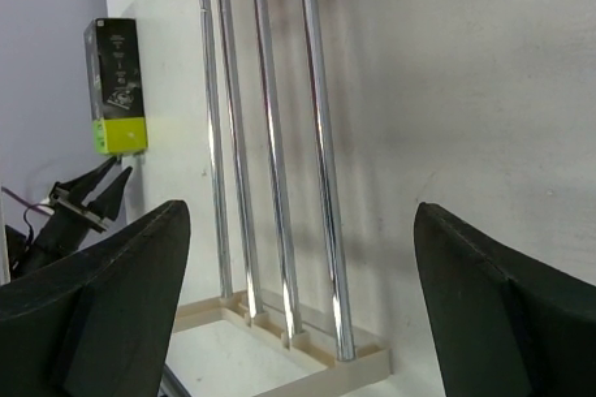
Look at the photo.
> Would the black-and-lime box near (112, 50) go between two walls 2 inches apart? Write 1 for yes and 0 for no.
0
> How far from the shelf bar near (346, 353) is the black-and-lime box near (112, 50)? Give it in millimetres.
544 millimetres
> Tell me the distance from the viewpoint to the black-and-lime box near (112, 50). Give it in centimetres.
68.2 centimetres
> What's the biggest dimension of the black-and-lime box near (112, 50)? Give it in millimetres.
182 millimetres
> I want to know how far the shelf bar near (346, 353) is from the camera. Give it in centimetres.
27.7 centimetres
